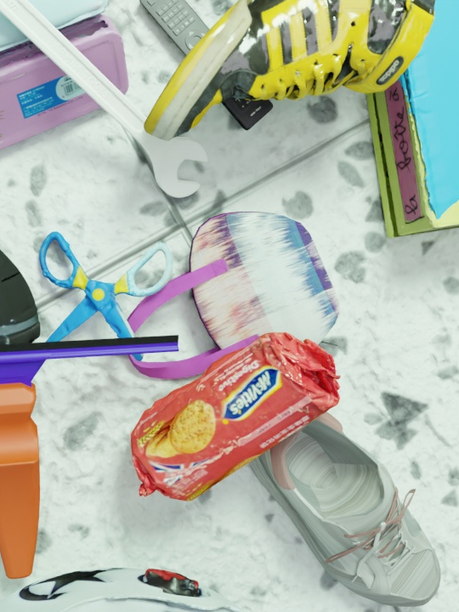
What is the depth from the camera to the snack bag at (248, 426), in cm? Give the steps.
Edges: (139, 489), (334, 361)
Real size parallel to the image plane ≈ 17.9 cm
Size in the image = √((334 - 139)² + (489 - 361)²) = 233 px
Focal length ≈ 780 px
Depth = focal length × real size / size in the image = 780 × 17.9 / 233 = 59.9 cm
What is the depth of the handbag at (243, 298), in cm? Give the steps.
Edges: (129, 316), (337, 316)
Real size parallel to the image plane ≈ 16.9 cm
Size in the image = 337 - 129 = 208 px
Depth = focal length × real size / size in the image = 780 × 16.9 / 208 = 63.4 cm
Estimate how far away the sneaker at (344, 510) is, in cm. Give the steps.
Edges: (296, 431), (424, 604)
Real size parallel to the image plane ≈ 17.8 cm
Size in the image = √((424 - 296)² + (604 - 431)²) = 215 px
Depth = focal length × real size / size in the image = 780 × 17.8 / 215 = 64.6 cm
